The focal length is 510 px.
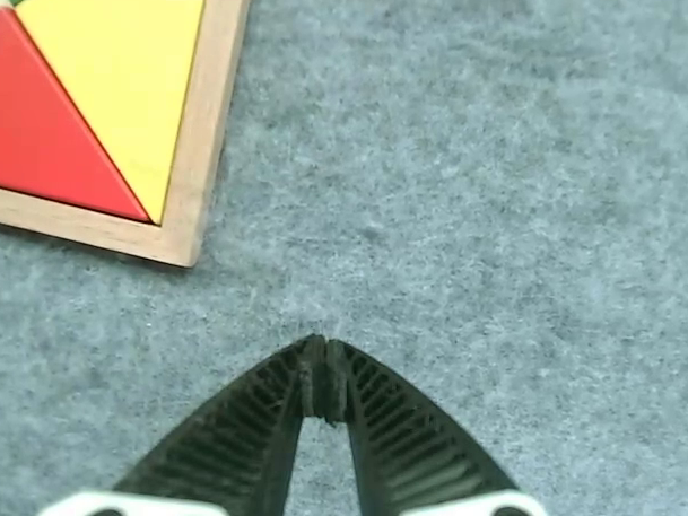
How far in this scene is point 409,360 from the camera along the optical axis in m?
0.165

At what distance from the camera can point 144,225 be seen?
151 mm

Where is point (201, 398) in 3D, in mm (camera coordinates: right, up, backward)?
(-46, -45, -167)

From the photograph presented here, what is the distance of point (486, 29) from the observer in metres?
0.149

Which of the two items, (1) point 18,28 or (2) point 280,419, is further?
(1) point 18,28

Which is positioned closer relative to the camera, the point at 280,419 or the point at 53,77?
the point at 280,419

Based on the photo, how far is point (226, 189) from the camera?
0.157m

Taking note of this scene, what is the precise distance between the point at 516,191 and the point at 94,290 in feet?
0.443

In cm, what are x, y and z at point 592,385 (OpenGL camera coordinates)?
(8.1, -4.2, -16.5)

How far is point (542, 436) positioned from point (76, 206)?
0.163 metres

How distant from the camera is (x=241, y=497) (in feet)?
0.256

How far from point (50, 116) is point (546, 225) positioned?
0.488 feet

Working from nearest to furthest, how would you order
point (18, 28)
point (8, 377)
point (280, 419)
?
point (280, 419), point (18, 28), point (8, 377)

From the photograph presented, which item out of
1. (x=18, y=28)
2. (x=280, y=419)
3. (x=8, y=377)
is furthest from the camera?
(x=8, y=377)

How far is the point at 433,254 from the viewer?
159 mm

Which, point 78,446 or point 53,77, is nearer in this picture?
point 53,77

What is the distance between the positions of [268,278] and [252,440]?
74 millimetres

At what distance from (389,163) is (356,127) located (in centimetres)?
1.5

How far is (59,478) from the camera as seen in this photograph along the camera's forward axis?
0.172 m

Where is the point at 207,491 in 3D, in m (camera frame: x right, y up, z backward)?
(-0.021, -0.036, -0.079)

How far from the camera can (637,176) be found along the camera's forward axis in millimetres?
153

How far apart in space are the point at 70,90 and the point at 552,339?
16.2 centimetres

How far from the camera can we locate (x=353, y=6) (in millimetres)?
148
